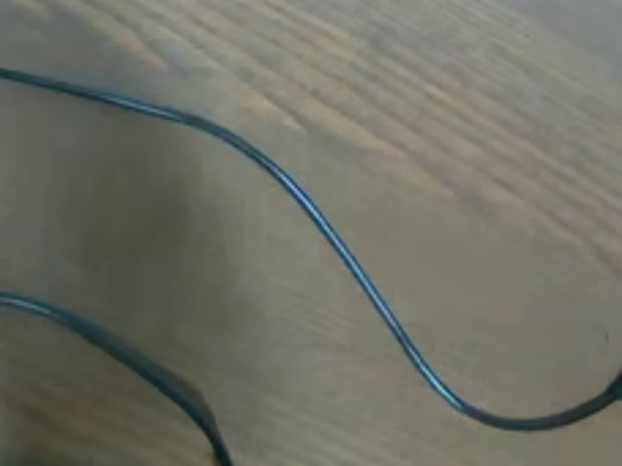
From where this photo was taken, how far away is point column 339, row 9? Reply in plain English.

Point column 339, row 9 is at a depth of 18.9 inches.

Farther one, point column 617, row 282 or point column 388, row 333? Reply in plain English.

For point column 617, row 282 versus point column 388, row 333, the deeper object is point column 617, row 282.

Compute the depth of point column 298, row 238 in camera coordinates. Reply in plain English.

Point column 298, row 238 appears at a camera distance of 16.6 inches.

Point column 424, row 260 is how far from the camera? Reply in plain English.

Seen from the camera, point column 424, row 260 lies at a depth of 17.5 inches.

